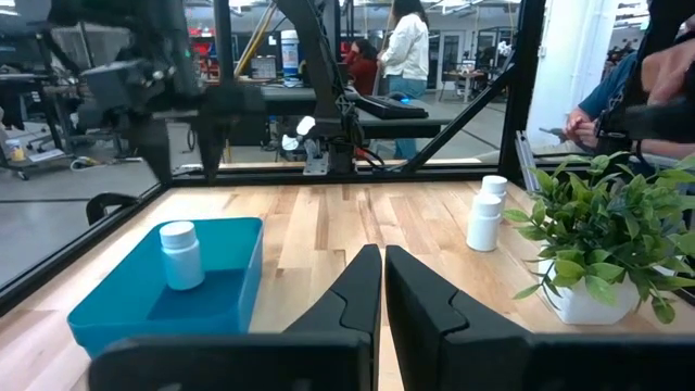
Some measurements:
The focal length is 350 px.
Query: Which is further into the scene, the bottle at pixel (185, 273) or the teal basket?
Result: the bottle
Query: How long is the bottle at pixel (185, 273), measured along its longest visible side in cm?
Result: 8.1 cm
Query: How far does the teal basket at pixel (131, 307) sit from the bottle at pixel (185, 273) in cm?
Result: 6.6 cm
